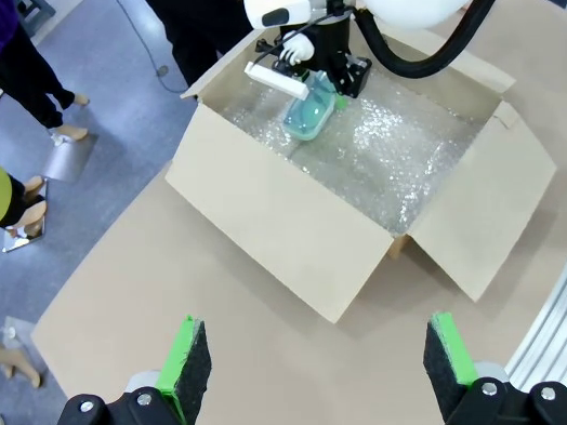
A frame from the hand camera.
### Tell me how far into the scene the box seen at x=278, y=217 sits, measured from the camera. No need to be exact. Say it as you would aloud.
Four hundred eighty-six millimetres

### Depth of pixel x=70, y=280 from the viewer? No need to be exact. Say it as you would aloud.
Five hundred ninety-five millimetres

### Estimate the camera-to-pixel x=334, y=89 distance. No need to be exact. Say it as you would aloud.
Five hundred forty-one millimetres

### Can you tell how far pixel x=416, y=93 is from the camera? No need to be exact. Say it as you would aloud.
Five hundred ninety-three millimetres

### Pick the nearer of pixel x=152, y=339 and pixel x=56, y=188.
Pixel x=152, y=339

